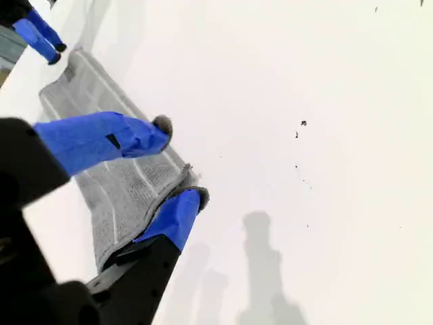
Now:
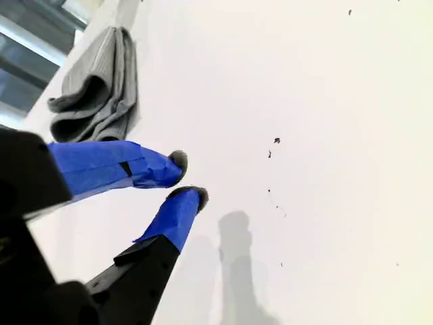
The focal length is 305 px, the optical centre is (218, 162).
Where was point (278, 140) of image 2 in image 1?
[304, 123]
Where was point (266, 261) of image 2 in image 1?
[295, 223]
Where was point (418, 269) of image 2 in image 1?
[417, 234]
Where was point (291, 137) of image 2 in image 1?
[316, 122]
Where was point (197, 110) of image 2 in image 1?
[222, 86]
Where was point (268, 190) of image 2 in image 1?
[295, 166]
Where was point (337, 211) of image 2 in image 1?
[356, 187]
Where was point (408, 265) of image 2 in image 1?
[409, 230]
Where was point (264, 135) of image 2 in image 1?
[290, 118]
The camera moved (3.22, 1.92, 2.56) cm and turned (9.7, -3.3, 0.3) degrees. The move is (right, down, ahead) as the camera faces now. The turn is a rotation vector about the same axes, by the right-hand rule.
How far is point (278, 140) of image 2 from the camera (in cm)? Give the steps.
Match in image 1: (304, 123)
Lens distortion: small
Corrected for the turn = (304, 123) rotated by (-9.7, 3.3, -0.3) degrees = (323, 174)
Shift in x = 323 - 278 = 45 px
Pixels from centre = 323 - 218 = 105 px
Depth = (focal length * move right - pixels from centre * move ahead) / shift = (305 * 3.22 - 105 * 2.56) / 45 = (982.1 - 268.8) / 45 = 713.3 / 45 = 15.9 cm
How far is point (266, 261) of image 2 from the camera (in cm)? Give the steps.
Match in image 1: (295, 223)
Lens distortion: small
Corrected for the turn = (295, 223) rotated by (-9.7, 3.3, -0.3) degrees = (319, 280)
Shift in x = 319 - 266 = 53 px
Pixels from centre = 319 - 218 = 101 px
Depth = (focal length * move right - pixels from centre * move ahead) / shift = (305 * 3.22 - 101 * 2.56) / 53 = (982.1 - 258.56) / 53 = 723.54 / 53 = 13.7 cm
